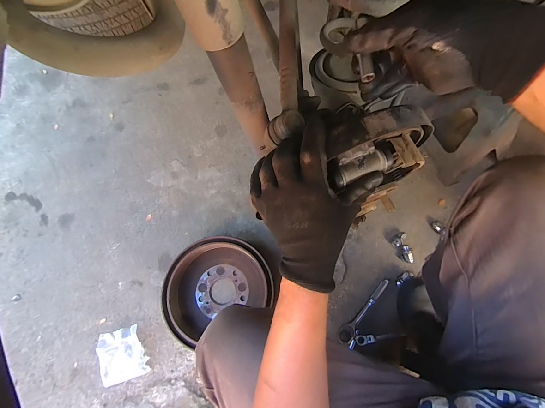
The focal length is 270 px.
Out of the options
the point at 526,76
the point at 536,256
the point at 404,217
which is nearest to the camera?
the point at 526,76

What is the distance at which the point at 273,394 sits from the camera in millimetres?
292

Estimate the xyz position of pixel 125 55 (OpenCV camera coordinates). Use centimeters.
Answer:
(-18.9, -19.2, 34.2)

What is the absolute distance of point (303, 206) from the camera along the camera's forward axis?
275mm

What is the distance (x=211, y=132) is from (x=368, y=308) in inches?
26.95

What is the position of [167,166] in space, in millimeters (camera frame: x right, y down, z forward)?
(-322, -116, 819)

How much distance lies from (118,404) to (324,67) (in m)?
0.889

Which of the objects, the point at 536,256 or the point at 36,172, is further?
the point at 36,172

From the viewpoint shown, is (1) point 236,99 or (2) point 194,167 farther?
(2) point 194,167

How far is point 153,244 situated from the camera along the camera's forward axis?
755mm

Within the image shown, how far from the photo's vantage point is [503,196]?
327 millimetres

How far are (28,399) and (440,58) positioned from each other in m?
0.980

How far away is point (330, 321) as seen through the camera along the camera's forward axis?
0.690 m

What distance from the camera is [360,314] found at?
0.673 metres

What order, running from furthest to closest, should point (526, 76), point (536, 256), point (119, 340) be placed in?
1. point (119, 340)
2. point (536, 256)
3. point (526, 76)

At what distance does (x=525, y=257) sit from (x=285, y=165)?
30.7cm

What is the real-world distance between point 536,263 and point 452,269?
0.288 feet

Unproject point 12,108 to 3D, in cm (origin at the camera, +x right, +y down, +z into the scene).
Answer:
(-83.5, -30.8, 85.5)

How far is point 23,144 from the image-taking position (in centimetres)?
84.7

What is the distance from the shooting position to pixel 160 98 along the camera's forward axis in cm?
88.8

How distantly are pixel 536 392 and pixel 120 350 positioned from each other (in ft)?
2.587

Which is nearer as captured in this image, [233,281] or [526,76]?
[526,76]

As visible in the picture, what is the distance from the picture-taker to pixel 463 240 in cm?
36.1
